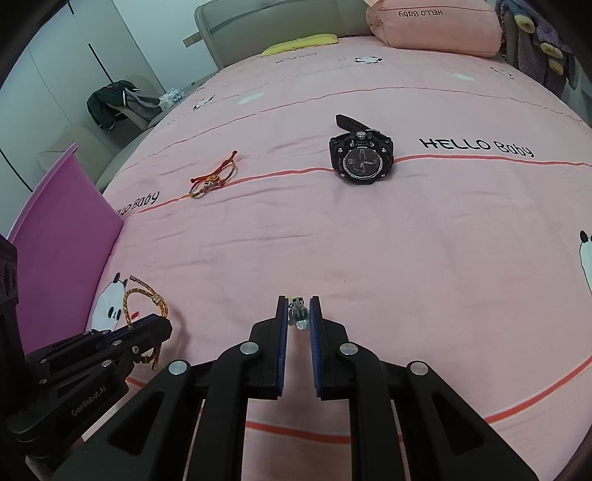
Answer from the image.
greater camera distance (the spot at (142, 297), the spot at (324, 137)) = spot at (324, 137)
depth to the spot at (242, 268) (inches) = 7.5
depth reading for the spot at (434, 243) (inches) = 6.0
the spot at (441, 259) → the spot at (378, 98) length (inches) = 12.7
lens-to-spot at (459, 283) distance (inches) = 5.1
